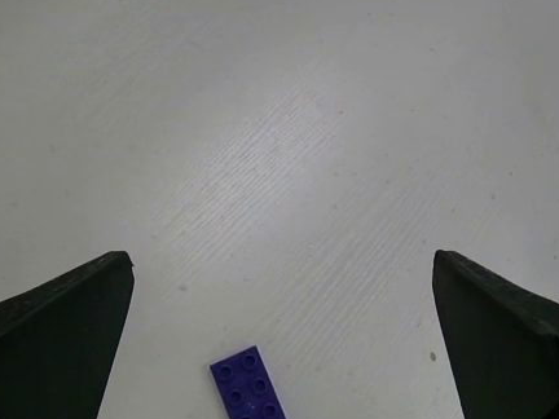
**Question:** Which is the far one, pixel [40, 373] or pixel [408, 89]? Reply in plain English.
**Answer:** I'd go with pixel [408, 89].

**Question:** Range to pixel [131, 234]? Reply in plain English.
**Answer:** Somewhere near 34.0 cm.

**Question:** Determine whether pixel [35, 25] is located at a distance greater than 90 cm from the camera.
**Answer:** nope

**Question:** What's the distance from my viewpoint to pixel [355, 48]? Reply in plain English.
**Answer:** It's 39.9 cm away.

**Question:** What is the distance between the camera and pixel [175, 66]? Reply in plain English.
**Answer:** Depth: 37.8 cm.

**Question:** How far away from the viewer does pixel [136, 162] sit? Reply in plain English.
**Answer:** The depth is 35.4 cm.

